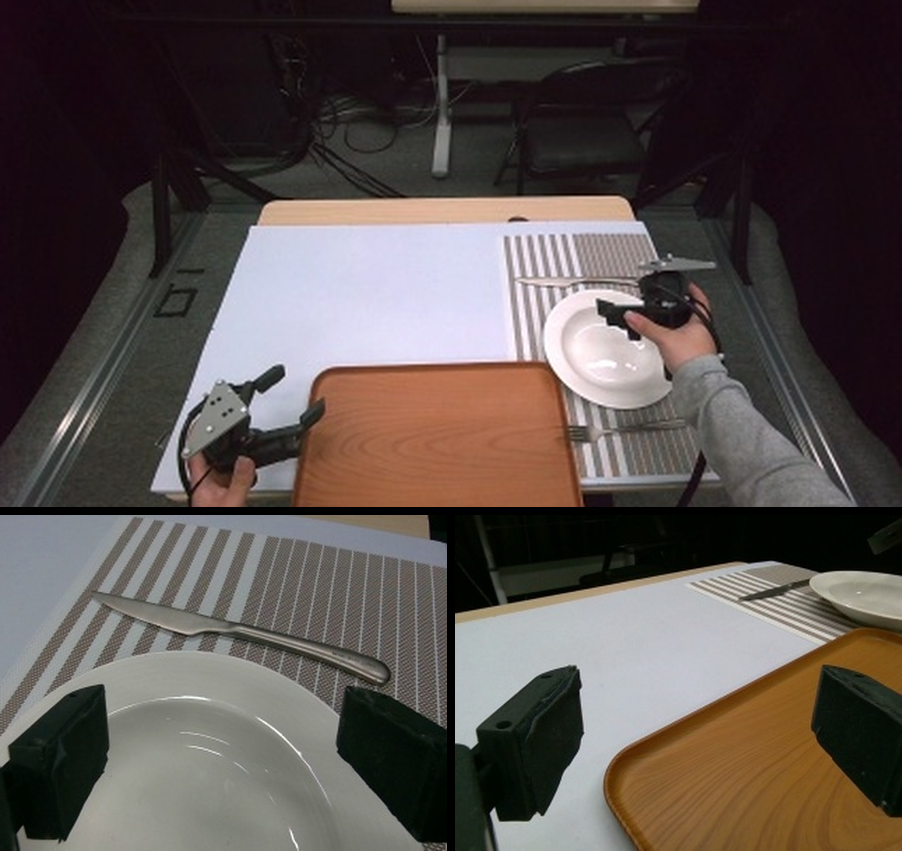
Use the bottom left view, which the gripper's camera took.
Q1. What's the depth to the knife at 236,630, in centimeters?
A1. The knife at 236,630 sits about 22.5 centimeters away.

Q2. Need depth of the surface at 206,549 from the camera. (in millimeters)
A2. Roughly 276 millimeters from the viewpoint.

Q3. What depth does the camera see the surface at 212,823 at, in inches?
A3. Around 6.4 inches.

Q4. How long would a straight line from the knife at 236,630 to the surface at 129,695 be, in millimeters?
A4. I'd say 95 millimeters.

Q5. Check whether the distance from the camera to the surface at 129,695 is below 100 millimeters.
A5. No

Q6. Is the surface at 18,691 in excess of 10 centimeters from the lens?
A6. Yes

